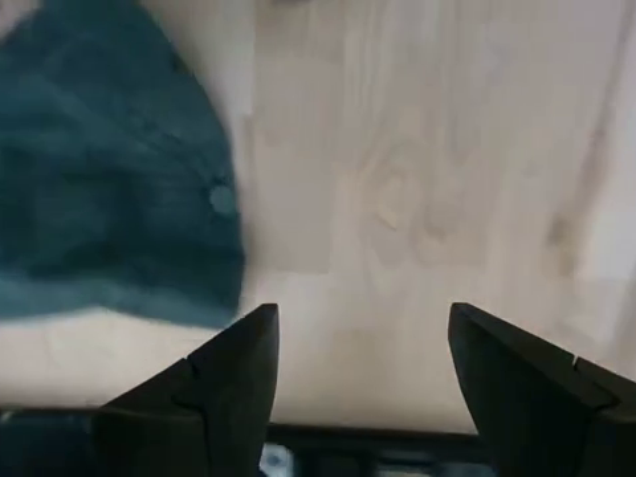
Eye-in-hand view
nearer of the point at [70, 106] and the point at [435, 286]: point at [70, 106]
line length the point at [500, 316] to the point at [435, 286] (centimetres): 5.0
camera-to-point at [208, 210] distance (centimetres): 24.6
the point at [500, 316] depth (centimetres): 28.2
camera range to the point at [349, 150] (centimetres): 24.5
